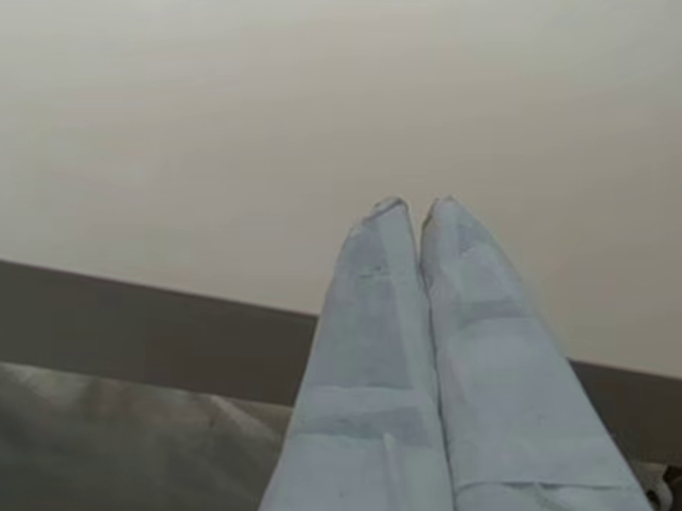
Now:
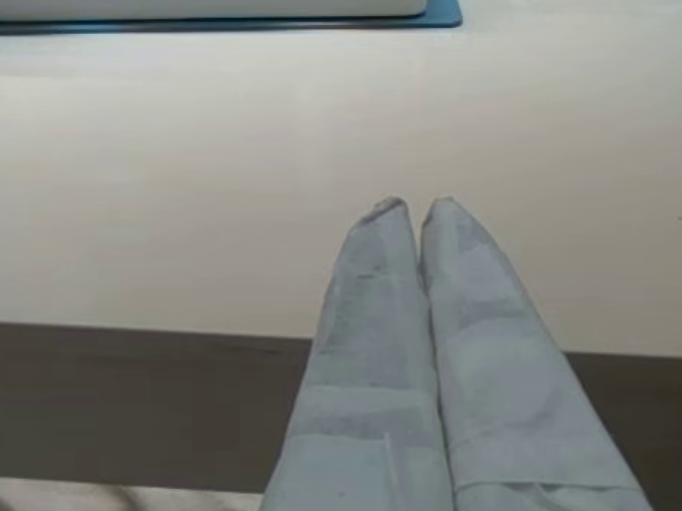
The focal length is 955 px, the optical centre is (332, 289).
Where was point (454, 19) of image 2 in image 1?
out of view
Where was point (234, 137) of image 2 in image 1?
[69, 12]
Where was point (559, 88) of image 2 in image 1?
[403, 1]
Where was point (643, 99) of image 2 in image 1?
[478, 29]
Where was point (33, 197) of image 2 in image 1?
out of view
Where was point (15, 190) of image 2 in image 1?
out of view
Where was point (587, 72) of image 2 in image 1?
out of view
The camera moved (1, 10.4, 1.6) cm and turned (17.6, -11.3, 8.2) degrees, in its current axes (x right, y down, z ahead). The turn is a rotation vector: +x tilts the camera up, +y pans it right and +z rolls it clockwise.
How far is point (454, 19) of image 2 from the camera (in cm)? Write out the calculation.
Same point in image 1: out of view, so can't triangulate
Estimated depth ≈ 59.9 cm
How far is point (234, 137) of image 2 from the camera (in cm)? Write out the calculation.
Same point in image 1: (69, 12)
Lens distortion: small
Without the rotation = (69, 12) rotated by (-17.6, 11.3, -8.2) degrees = (256, 341)
Shift in y = 341 − 137 = 204 px
Pixels from centre = 341 − 289 = 52 px
Depth = (focal length × move down − pixels from centre × move ahead) ÷ shift = (955 × 10.4 − 52 × 1.6) ÷ 204 = (9932 − 83.2) ÷ 204 = 9848.8 ÷ 204 = 48.3 cm
